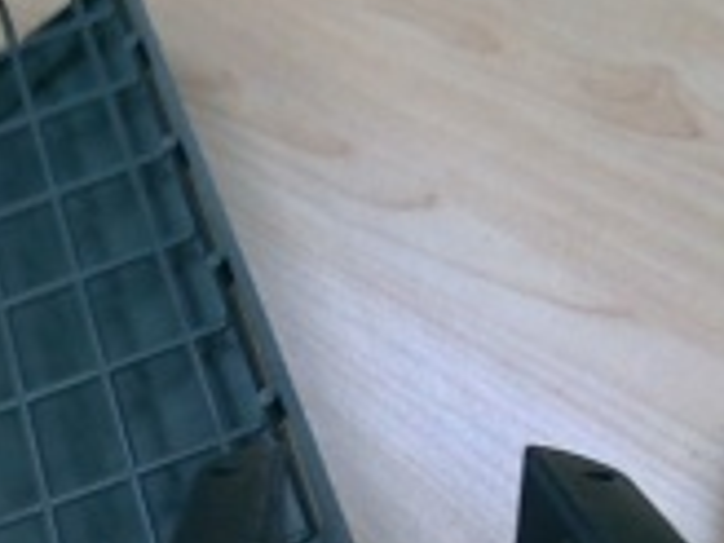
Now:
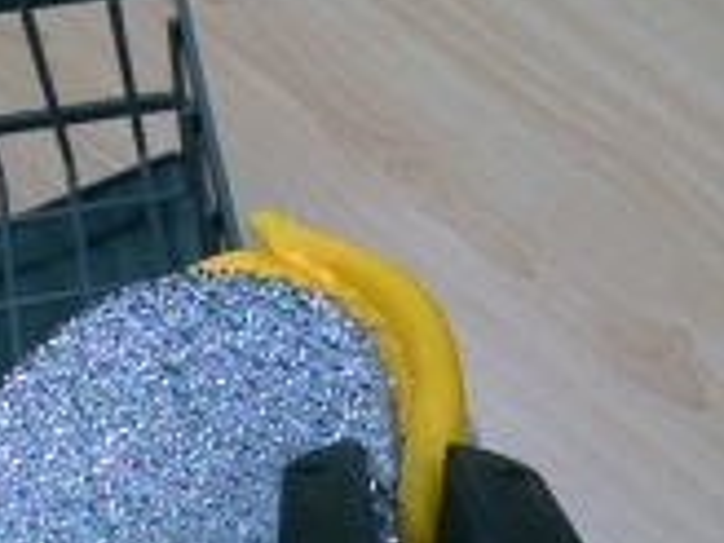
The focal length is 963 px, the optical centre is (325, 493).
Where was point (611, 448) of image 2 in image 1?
[603, 194]
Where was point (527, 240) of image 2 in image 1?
[489, 16]
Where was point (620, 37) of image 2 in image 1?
out of view
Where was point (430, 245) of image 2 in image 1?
[389, 41]
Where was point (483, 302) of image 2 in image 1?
[450, 83]
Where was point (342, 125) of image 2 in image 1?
out of view
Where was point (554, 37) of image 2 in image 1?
out of view
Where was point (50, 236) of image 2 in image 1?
out of view
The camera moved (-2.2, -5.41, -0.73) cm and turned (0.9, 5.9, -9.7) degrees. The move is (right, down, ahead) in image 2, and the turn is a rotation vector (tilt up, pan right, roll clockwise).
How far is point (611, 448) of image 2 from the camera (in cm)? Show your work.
Match in image 1: (603, 194)
Lens distortion: small
Corrected for the turn = (603, 194) rotated by (-0.9, -5.9, 9.7) degrees = (541, 259)
Shift in y = 259 - 448 = -189 px
Pixels from centre = 259 - 493 = -234 px
Depth = (focal length · move down - pixels from centre · move ahead) / shift = (963 · (-5.41) - (-234) · (-0.73)) / (-189) = (-5209.83 - 170.82) / (-189) = -5380.65 / (-189) = 28.5 cm
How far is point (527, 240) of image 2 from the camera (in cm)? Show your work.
Match in image 1: (489, 16)
Lens distortion: small
Corrected for the turn = (489, 16) rotated by (-0.9, -5.9, 9.7) degrees = (463, 67)
Shift in y = 67 - 240 = -173 px
Pixels from centre = 67 - 493 = -426 px
Depth = (focal length · move down - pixels from centre · move ahead) / shift = (963 · (-5.41) - (-426) · (-0.73)) / (-173) = (-5209.83 - 310.98) / (-173) = -5520.81 / (-173) = 31.9 cm
